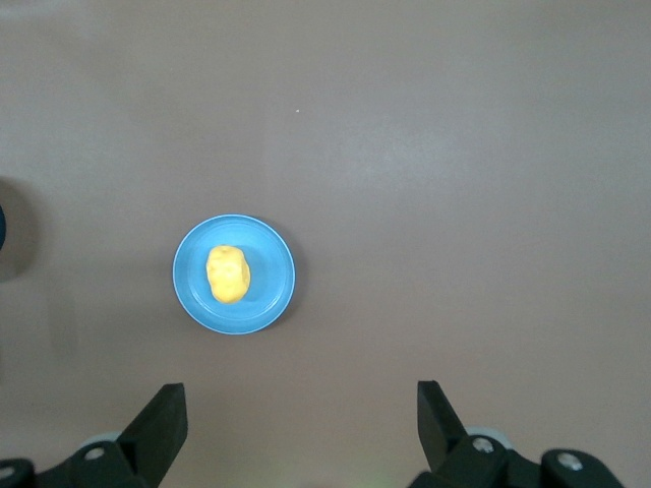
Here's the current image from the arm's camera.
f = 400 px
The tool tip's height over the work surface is 494 mm.
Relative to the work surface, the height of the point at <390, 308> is 0 mm.
